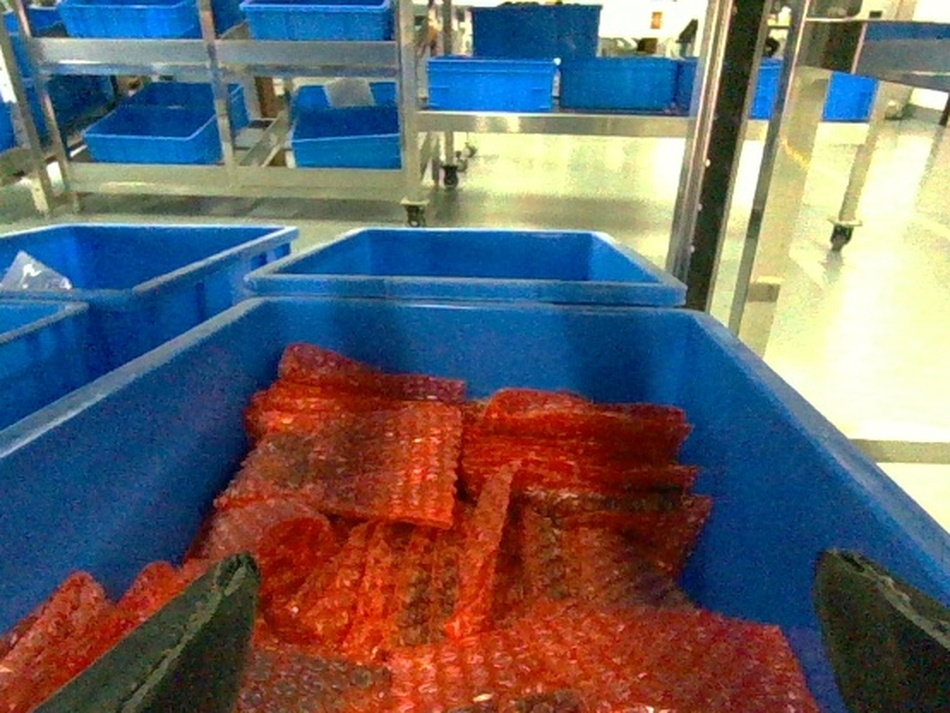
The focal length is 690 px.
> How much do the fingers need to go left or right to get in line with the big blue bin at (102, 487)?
It comes to 18.4 cm left.
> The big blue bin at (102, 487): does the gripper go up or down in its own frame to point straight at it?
The gripper should go down.
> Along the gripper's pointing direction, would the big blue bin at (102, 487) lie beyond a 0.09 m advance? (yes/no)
yes
